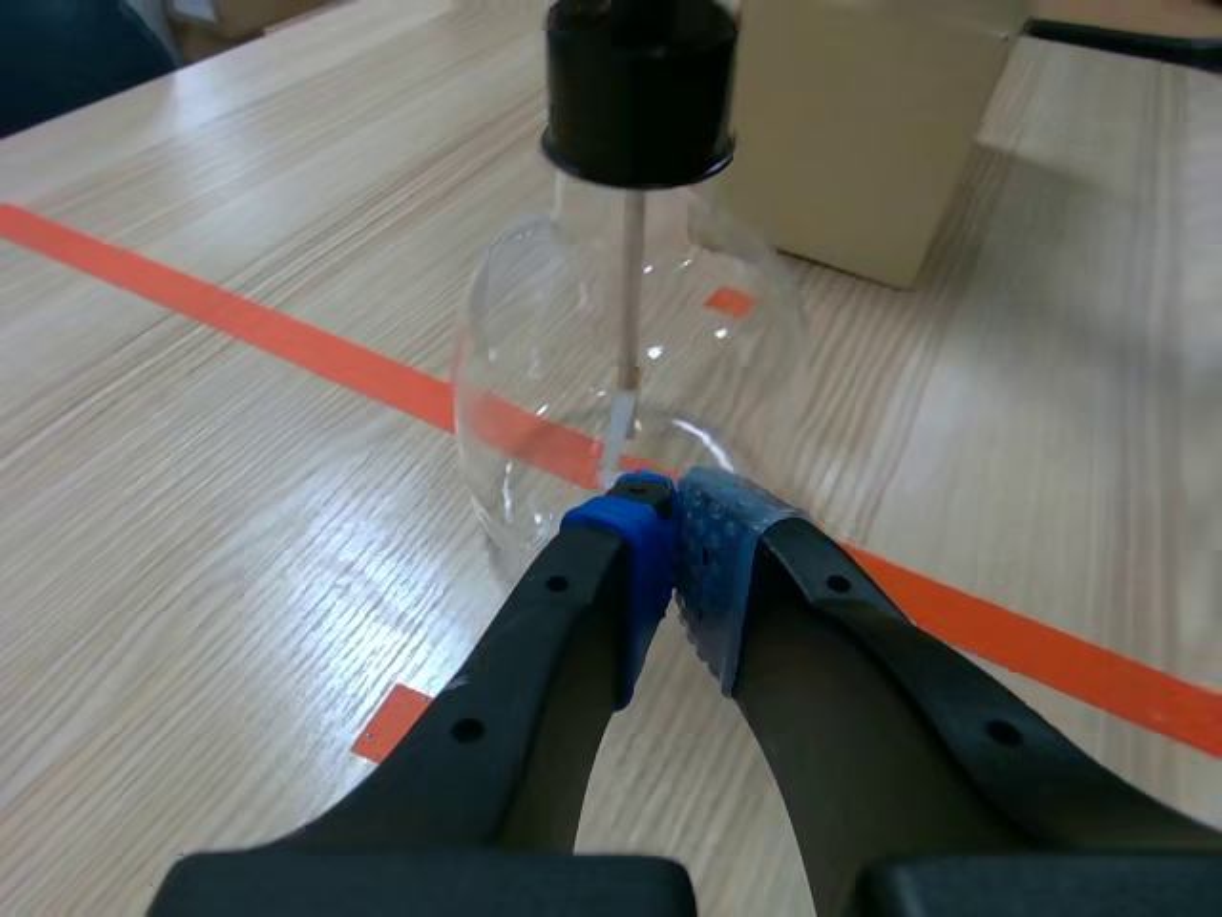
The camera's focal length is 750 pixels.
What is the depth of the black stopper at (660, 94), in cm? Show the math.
Real span: about 3.4 cm
Opposite edges: (548, 91), (729, 97)
Span in pixels = sqrt((729 - 548)^2 + (97 - 91)^2) = 181 px
Distance from the camera = focal length * real span / span in pixels = 750 * 3.4 / 181 = 14.1 cm
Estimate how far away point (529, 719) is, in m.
0.074
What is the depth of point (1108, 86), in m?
0.489
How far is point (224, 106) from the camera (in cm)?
42.5
